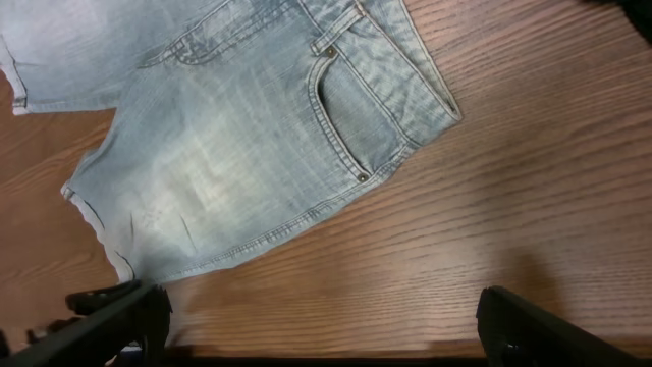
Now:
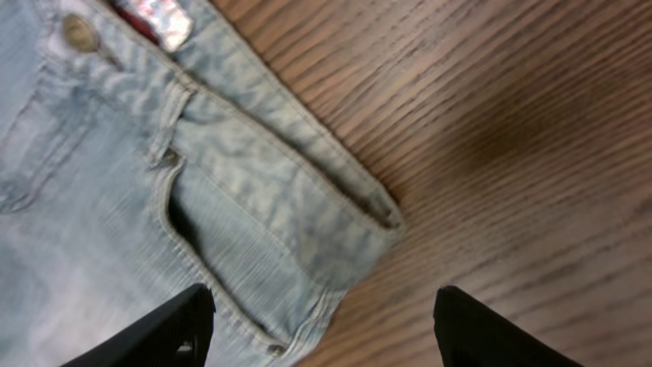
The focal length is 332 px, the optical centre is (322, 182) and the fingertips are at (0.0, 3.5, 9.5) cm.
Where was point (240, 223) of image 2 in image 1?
[359, 102]
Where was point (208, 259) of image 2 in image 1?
[332, 119]
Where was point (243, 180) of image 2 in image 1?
[378, 74]
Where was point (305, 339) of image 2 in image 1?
[380, 175]
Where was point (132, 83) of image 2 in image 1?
[323, 0]
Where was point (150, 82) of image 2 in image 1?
[336, 3]
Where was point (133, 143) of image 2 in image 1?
[306, 37]
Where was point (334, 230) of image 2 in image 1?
[427, 109]
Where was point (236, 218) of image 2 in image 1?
[358, 98]
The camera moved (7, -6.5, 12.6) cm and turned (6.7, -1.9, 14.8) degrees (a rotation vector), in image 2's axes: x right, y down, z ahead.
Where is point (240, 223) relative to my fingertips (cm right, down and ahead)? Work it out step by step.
In image 1: (359, 102)
Lens distortion: small
Without the rotation = (359, 102) rotated by (-6.7, 1.9, -14.8) degrees = (353, 134)
Shift in x = 353 - 240 = 113 px
Pixels from centre = 353 - 322 = 31 px
Depth = (focal length * move right - pixels from centre * move ahead) / shift = (332 * 7 - 31 * 12.6) / 113 = (2324 - 390.6) / 113 = 1933.4 / 113 = 17.1 cm
Right of the camera = (x - centre x) * depth / focal length = (240 - 322) * 17.1 / 332 = -4.2 cm
Down from the camera = (y - centre y) * depth / focal length = (223 - 182) * 17.1 / 332 = 2.1 cm
Offset = (right, down, depth) - fingertips = (-4.2, 2.1, 17.1) - (0.0, 3.5, 9.5) = (-4.2, -1.4, 7.6) cm
Is that point where the fingertips would close? no
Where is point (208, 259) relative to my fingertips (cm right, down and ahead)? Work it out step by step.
In image 1: (332, 119)
Lens distortion: small
Without the rotation = (332, 119) rotated by (-6.7, 1.9, -14.8) degrees = (331, 156)
Shift in x = 331 - 208 = 123 px
Pixels from centre = 331 - 322 = 9 px
Depth = (focal length * move right - pixels from centre * move ahead) / shift = (332 * 7 - 9 * 12.6) / 123 = (2324 - 113.4) / 123 = 2210.6 / 123 = 18.0 cm
Right of the camera = (x - centre x) * depth / focal length = (208 - 322) * 18.0 / 332 = -6.2 cm
Down from the camera = (y - centre y) * depth / focal length = (259 - 182) * 18.0 / 332 = 4.2 cm
Offset = (right, down, depth) - fingertips = (-6.2, 4.2, 18.0) - (0.0, 3.5, 9.5) = (-6.2, 0.7, 8.5) cm
Is that point where the fingertips would close? no
